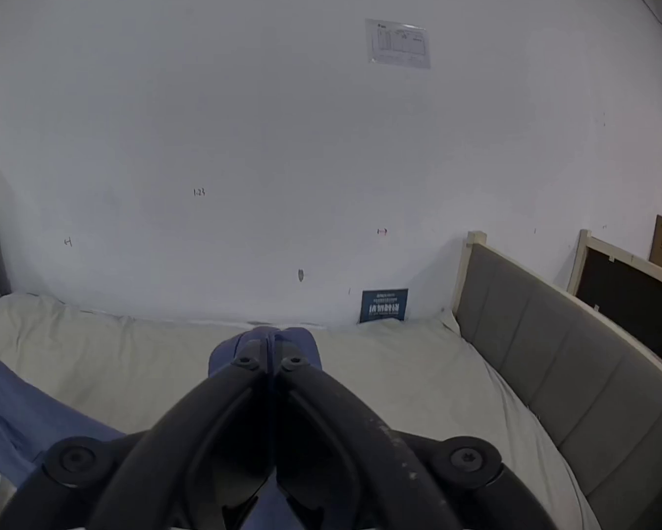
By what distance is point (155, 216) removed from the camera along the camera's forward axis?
0.81 m

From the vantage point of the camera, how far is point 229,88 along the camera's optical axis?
27.37 inches

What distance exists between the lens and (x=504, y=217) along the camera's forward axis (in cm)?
98.4

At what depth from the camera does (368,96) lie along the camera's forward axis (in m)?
0.77

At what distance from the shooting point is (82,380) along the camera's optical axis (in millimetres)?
510

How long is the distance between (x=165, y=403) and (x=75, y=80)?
1.16 metres

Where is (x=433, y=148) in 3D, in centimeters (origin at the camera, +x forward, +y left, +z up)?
(85.3, -36.0, 37.4)

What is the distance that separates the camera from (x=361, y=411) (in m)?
0.07

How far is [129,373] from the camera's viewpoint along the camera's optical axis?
602mm

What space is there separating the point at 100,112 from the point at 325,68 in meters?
0.81

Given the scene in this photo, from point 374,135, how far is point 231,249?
59.8 cm

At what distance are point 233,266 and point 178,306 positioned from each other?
28.2 centimetres

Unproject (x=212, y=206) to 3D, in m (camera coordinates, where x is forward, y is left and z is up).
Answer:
(0.823, 0.380, 0.184)

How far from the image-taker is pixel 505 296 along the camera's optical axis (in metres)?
0.71

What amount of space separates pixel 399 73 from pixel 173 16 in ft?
2.60

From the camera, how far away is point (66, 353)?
1.855ft

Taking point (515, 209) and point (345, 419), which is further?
point (515, 209)

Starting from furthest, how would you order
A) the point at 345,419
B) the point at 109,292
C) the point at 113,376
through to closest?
the point at 109,292 > the point at 113,376 > the point at 345,419

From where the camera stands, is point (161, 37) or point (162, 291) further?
point (162, 291)

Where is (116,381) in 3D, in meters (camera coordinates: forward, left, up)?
(0.557, 0.548, -0.344)

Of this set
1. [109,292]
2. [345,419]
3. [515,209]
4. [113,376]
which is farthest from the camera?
[515,209]

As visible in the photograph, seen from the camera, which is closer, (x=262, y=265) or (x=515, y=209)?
(x=262, y=265)

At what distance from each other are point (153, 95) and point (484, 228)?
1.28 m
